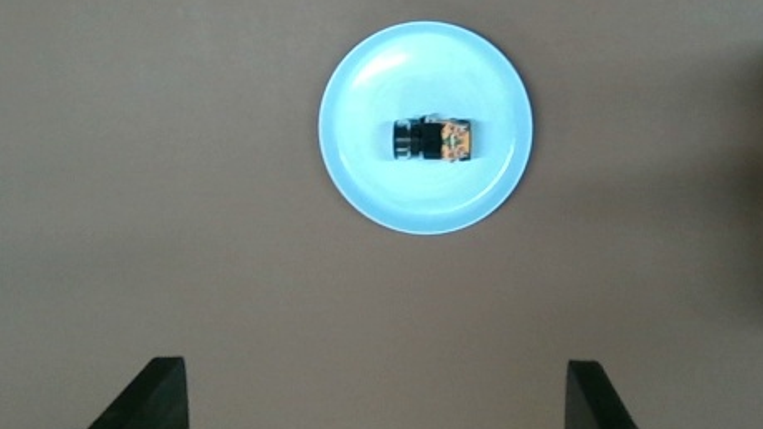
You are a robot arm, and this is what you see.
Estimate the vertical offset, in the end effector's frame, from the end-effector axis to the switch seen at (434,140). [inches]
Jog 1.5 inches up.
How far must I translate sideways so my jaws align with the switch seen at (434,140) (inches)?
0.9 inches to the right or so.
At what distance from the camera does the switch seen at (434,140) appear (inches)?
Roughly 21.5 inches.
